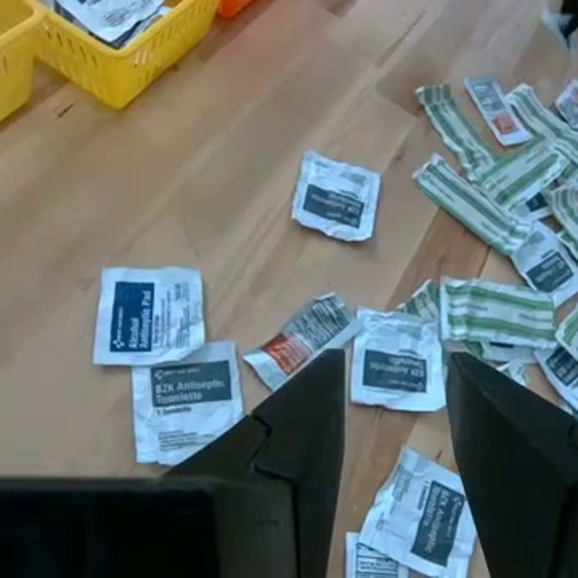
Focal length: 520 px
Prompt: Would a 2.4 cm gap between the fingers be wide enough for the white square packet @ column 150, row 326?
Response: No.

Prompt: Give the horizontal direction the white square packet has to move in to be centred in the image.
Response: Right.

